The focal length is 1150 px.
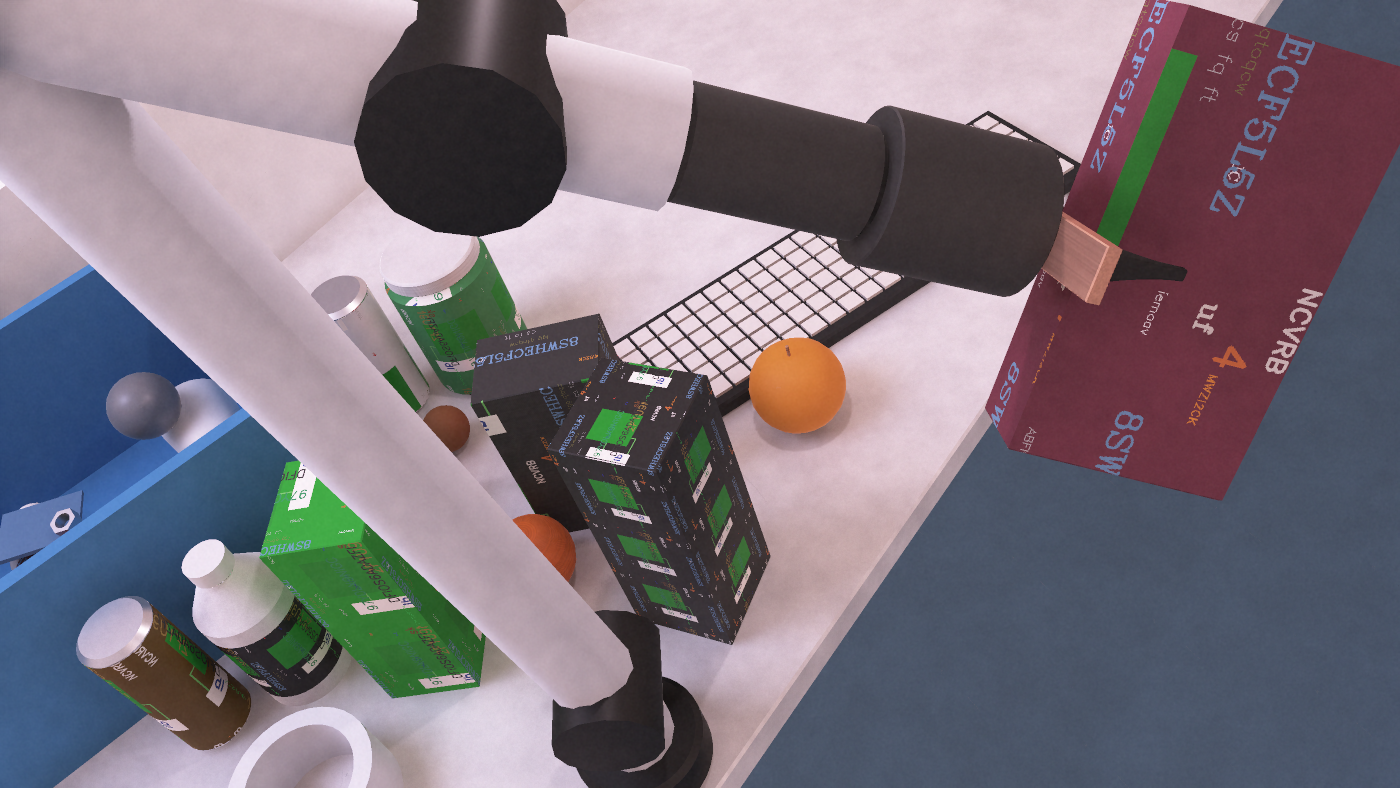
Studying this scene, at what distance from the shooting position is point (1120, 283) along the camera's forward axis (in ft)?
1.433

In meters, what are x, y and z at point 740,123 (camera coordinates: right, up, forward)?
(0.014, 0.091, 0.386)

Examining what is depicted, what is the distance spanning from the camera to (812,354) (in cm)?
85.7

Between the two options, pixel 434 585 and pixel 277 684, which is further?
pixel 277 684

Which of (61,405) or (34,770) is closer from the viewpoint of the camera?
(34,770)

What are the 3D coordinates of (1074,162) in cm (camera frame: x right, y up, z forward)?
(32.6, 20.1, 100.3)

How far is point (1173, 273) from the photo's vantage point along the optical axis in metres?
0.418

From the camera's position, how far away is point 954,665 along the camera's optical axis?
4.603 ft

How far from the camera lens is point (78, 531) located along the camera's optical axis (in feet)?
2.515

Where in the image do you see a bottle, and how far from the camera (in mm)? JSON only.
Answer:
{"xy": [262, 625], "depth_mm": 772}

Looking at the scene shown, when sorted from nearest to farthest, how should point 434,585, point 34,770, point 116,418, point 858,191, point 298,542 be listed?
point 858,191 < point 434,585 < point 298,542 < point 34,770 < point 116,418

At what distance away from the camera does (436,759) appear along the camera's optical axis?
785mm

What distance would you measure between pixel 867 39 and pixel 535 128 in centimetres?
94.9

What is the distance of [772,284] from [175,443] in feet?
1.733

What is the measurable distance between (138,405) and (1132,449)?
0.788m

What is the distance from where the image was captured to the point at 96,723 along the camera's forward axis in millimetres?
842

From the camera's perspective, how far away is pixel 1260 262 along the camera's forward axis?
0.434m

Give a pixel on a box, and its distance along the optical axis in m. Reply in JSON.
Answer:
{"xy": [368, 593], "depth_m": 0.721}

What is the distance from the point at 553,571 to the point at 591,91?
298mm
